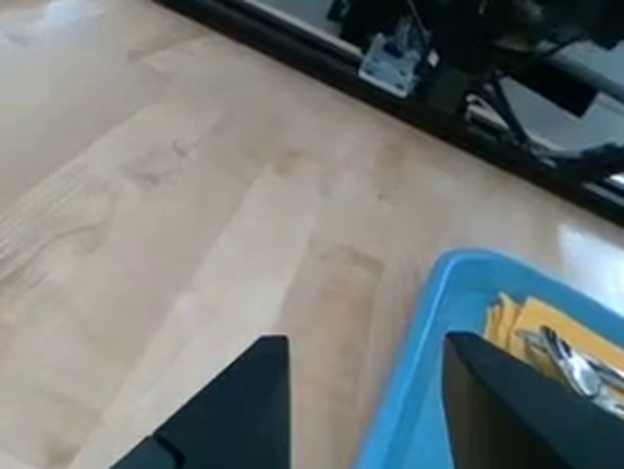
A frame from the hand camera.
**Question:** Seen from the camera, which is farther off, the spot at (x=304, y=37) or the spot at (x=261, y=250)?
**Answer:** Seen from the camera, of the spot at (x=304, y=37) and the spot at (x=261, y=250) the further one is the spot at (x=304, y=37).

**Question:** How far away does the spot at (x=453, y=216) sit from the point where this was shot?
**Answer:** From where the picture was taken, the spot at (x=453, y=216) is about 0.586 m away.

**Question:** Depth-wise, which is further back, the spot at (x=237, y=87) or the spot at (x=589, y=144)?
**Answer:** Of the spot at (x=237, y=87) and the spot at (x=589, y=144), the more remote from the camera is the spot at (x=589, y=144).

